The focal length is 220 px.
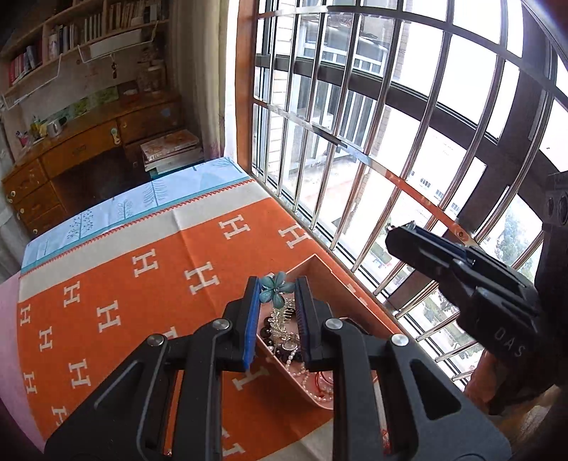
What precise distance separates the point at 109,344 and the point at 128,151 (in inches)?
40.68

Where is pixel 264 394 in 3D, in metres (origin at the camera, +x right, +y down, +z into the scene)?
(-0.017, 0.208, 0.204)

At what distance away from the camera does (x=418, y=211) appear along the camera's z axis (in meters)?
0.46

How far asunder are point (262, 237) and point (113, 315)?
291 millimetres

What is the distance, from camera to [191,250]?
0.35 m

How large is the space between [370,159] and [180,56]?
105.0 centimetres

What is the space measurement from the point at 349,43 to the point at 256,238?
532 mm

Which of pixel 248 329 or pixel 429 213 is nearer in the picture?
pixel 248 329

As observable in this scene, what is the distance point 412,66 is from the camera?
319 millimetres

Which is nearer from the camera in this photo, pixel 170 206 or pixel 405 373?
pixel 405 373

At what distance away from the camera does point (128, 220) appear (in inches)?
15.01

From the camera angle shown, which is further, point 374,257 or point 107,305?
point 374,257

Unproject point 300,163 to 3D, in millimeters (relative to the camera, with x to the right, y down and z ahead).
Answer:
(82, -218, 778)

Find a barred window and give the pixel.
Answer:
(391, 124)

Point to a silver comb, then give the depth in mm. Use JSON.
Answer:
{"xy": [284, 330], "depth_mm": 250}

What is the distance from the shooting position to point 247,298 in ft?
0.31

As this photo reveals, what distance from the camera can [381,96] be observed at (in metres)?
0.41

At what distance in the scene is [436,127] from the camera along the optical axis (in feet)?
1.11

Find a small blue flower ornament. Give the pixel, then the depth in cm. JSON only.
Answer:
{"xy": [273, 291], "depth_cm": 11.8}

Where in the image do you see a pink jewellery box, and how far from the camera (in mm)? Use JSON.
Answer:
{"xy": [341, 284], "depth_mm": 273}

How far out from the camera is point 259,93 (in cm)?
83.2
